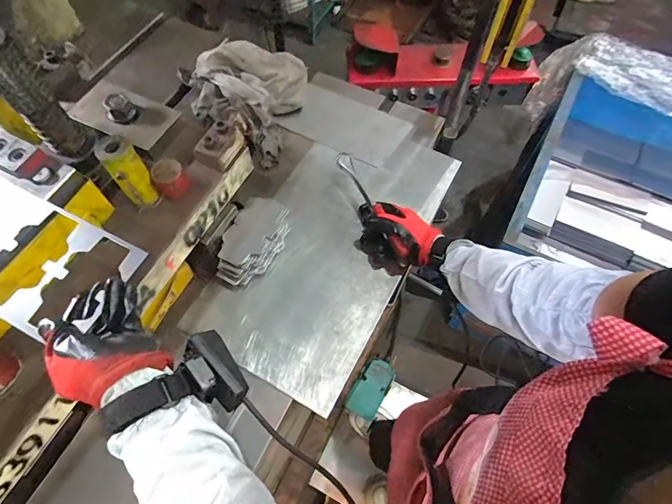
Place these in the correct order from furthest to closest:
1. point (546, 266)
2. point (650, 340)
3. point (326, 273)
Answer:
point (326, 273), point (546, 266), point (650, 340)

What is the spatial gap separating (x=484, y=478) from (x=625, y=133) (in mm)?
1777

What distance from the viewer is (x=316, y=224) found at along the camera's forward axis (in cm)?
69.3

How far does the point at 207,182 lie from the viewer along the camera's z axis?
0.573 m

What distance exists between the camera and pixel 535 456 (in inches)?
9.45

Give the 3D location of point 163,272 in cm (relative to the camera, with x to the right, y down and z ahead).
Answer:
(-22.7, 2.7, 53.8)

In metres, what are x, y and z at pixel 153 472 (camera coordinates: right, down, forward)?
(-0.131, 0.159, 0.295)

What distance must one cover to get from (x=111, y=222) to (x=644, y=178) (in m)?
1.797

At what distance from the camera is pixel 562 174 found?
1.534 m

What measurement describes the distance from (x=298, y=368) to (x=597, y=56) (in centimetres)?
150.2

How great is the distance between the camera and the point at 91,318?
396 millimetres

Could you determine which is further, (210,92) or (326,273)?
(210,92)

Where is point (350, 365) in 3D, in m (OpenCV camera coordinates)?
(0.021, 0.164, 0.591)

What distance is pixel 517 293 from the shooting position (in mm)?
451

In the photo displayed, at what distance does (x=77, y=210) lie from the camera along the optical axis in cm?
50.1

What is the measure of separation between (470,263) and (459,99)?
18.83 inches

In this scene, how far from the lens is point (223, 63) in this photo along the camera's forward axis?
0.790 m

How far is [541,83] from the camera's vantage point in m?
1.405

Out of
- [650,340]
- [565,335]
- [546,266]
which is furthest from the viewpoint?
[546,266]

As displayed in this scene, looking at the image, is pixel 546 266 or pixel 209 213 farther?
pixel 209 213

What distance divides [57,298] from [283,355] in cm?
29.1

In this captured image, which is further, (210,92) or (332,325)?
(210,92)

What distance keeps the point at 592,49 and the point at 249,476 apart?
167.0cm
